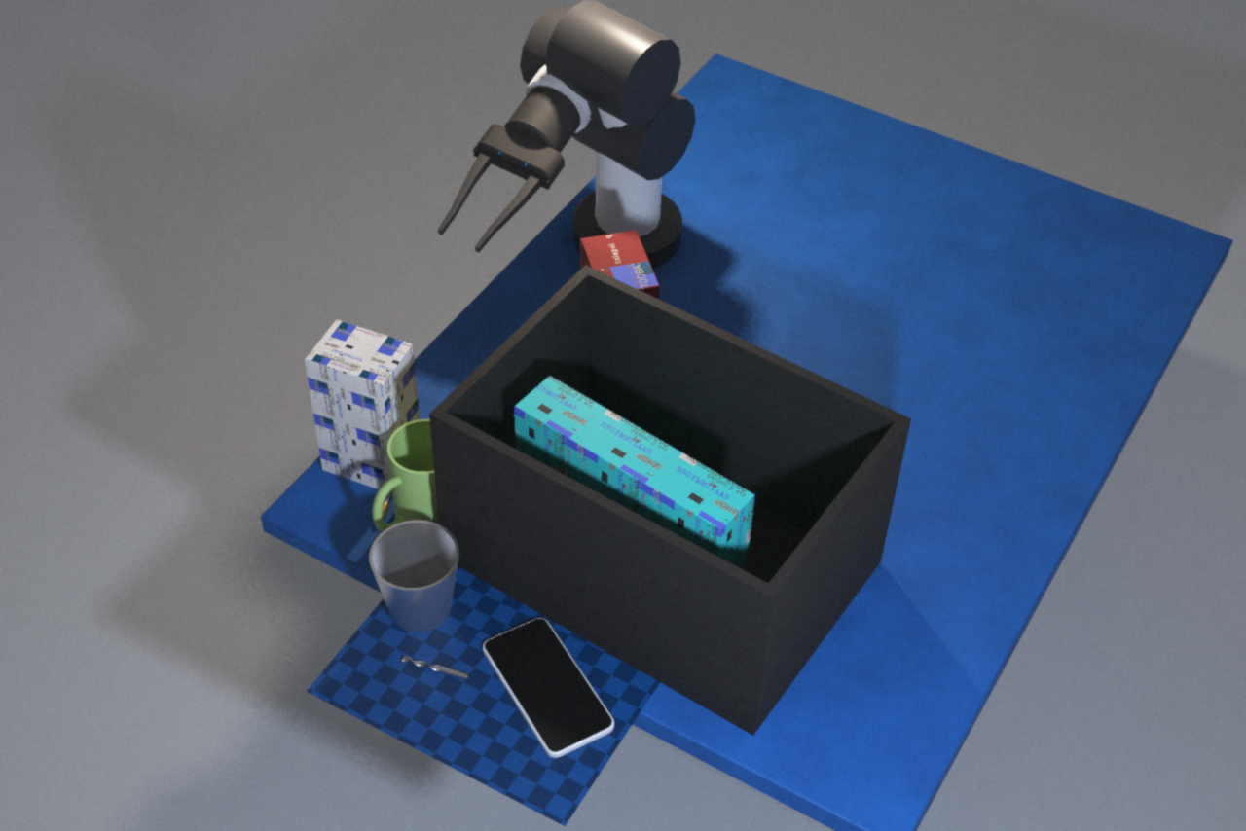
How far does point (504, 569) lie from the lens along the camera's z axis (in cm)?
171.7

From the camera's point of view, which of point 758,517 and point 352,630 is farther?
point 352,630

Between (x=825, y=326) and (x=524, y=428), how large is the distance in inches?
20.17

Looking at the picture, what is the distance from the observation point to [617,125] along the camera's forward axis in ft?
6.38

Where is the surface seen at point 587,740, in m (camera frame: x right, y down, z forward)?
(-0.034, 0.310, 1.622)

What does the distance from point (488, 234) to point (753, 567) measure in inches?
18.12

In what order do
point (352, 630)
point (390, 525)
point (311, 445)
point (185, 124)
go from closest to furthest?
point (390, 525)
point (352, 630)
point (311, 445)
point (185, 124)

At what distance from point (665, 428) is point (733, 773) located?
0.40m

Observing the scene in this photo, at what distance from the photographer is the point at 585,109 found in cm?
192.3

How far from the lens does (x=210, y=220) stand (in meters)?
3.11

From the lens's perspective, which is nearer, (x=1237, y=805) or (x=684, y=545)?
(x=684, y=545)

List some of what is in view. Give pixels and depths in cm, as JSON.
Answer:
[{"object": "cup", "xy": [416, 566], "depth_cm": 173.5}, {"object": "box", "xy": [360, 399], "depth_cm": 174.1}]

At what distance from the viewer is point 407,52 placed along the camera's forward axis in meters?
3.49

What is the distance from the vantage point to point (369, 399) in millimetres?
1735

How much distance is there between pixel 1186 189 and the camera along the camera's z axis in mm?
3236

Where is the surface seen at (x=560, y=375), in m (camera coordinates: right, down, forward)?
(-0.067, -0.043, 1.805)

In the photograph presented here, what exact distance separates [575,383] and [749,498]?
338 millimetres

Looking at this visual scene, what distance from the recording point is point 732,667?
1.58 m
